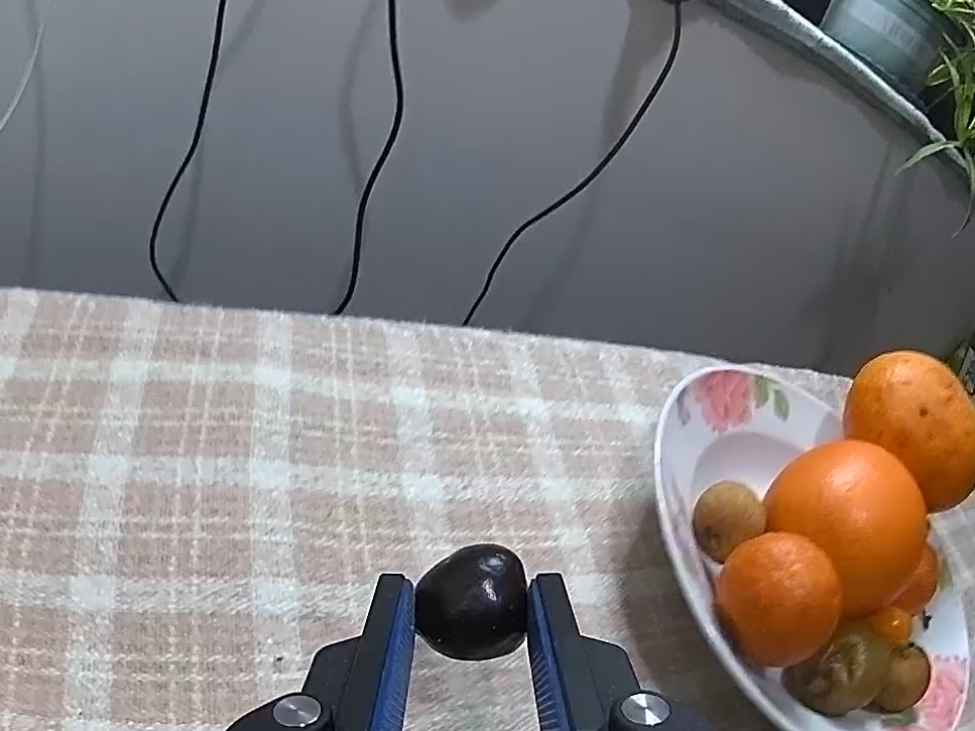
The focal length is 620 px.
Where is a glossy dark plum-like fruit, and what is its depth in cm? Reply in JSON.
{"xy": [472, 601], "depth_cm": 11.9}
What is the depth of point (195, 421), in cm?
17.5
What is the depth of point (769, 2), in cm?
30.6
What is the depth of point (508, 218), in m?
0.425
